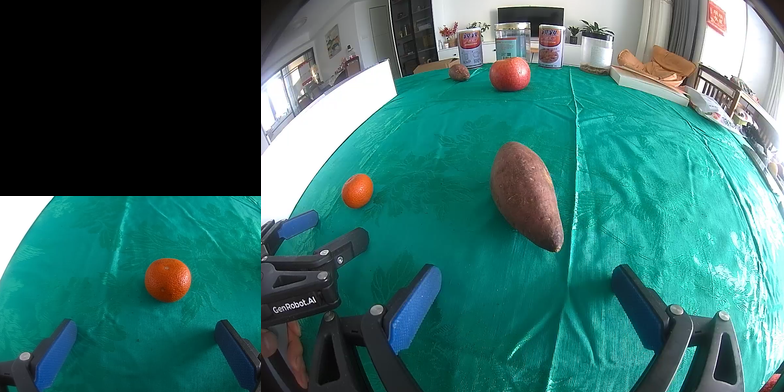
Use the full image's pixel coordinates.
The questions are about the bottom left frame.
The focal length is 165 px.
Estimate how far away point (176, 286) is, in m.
0.109
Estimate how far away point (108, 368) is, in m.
0.094
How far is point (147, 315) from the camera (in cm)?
11.9
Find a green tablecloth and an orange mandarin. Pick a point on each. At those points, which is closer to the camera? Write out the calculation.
Green tablecloth: pixel (147, 217), depth ≈ 19.4 cm
Orange mandarin: pixel (168, 280), depth ≈ 10.9 cm
Depths: 10.9 < 19.4
Closer: orange mandarin
